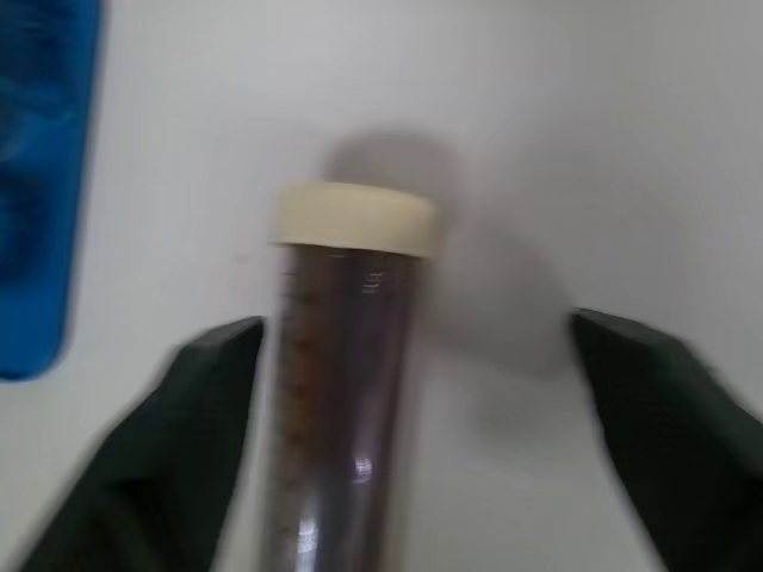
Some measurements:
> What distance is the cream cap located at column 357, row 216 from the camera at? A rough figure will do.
That's 9 cm.
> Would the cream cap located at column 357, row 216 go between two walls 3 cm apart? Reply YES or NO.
YES
